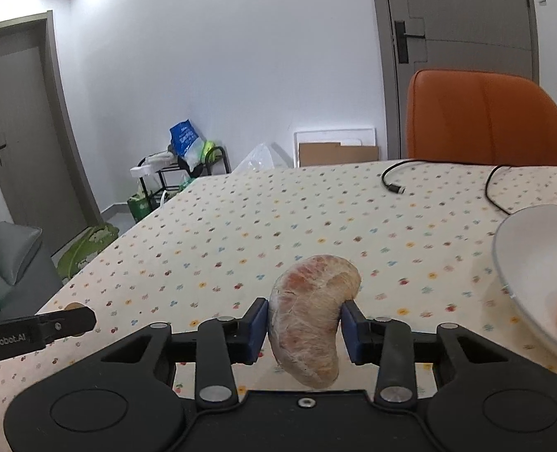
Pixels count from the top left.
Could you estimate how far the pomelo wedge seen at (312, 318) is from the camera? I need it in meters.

0.117 m

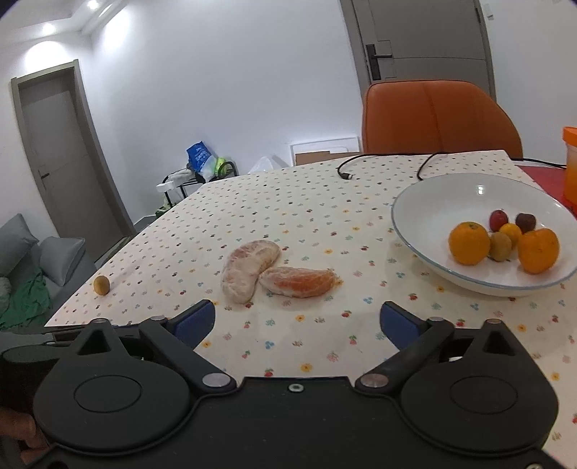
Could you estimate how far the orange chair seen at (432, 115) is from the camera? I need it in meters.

0.598 m

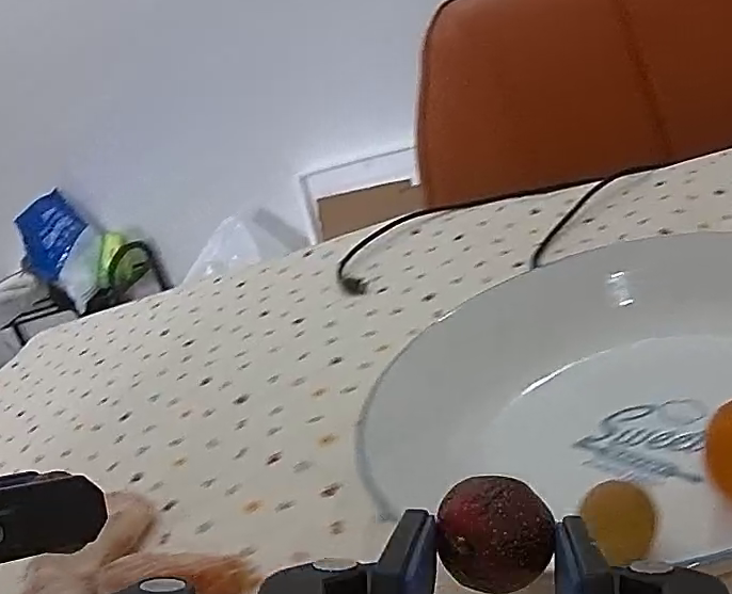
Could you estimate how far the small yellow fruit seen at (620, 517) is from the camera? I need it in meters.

0.221 m

